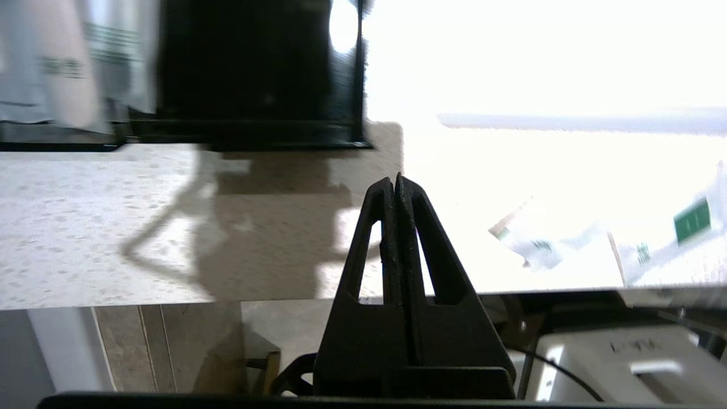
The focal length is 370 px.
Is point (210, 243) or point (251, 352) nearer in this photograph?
point (210, 243)

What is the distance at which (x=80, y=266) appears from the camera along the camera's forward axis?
0.805ft

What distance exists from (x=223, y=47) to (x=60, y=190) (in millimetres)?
135

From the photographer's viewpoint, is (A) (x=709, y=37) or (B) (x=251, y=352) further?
(B) (x=251, y=352)

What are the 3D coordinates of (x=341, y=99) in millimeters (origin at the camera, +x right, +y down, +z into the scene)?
(-14, -66, 221)

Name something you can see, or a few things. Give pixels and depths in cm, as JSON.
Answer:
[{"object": "drawer", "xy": [255, 73], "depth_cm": 21.1}, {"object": "sachets", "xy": [540, 241], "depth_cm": 28.2}]

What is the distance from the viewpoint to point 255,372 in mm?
1321

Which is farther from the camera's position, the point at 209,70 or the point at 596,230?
the point at 596,230

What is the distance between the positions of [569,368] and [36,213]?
0.51 m

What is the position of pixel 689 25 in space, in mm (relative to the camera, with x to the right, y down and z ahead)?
(204, -116, 234)

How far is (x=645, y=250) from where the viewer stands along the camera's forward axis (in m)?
0.29

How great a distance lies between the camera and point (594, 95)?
0.802ft

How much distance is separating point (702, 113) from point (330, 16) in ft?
0.86

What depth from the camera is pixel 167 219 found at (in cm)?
24.1

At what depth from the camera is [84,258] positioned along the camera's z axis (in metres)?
0.24

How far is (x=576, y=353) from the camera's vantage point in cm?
41.2

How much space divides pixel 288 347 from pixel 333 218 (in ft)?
4.08

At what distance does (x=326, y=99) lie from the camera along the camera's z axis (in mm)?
220
